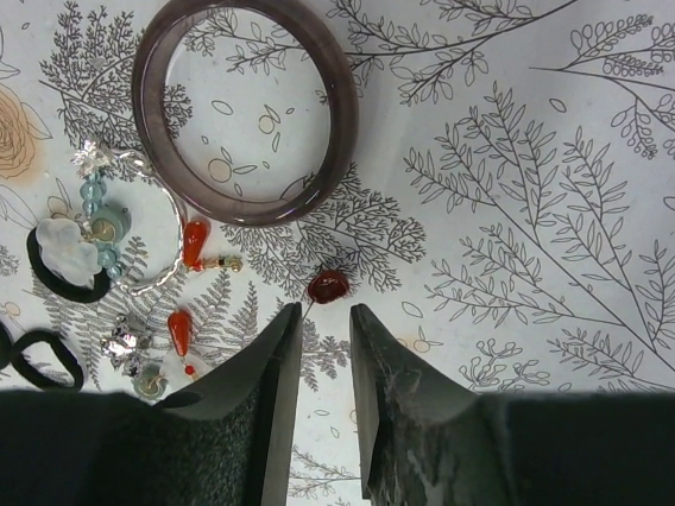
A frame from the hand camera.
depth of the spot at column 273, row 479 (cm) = 7.5
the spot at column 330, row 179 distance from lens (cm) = 15.1
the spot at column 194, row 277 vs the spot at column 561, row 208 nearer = spot at column 561, row 208
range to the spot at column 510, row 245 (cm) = 15.7
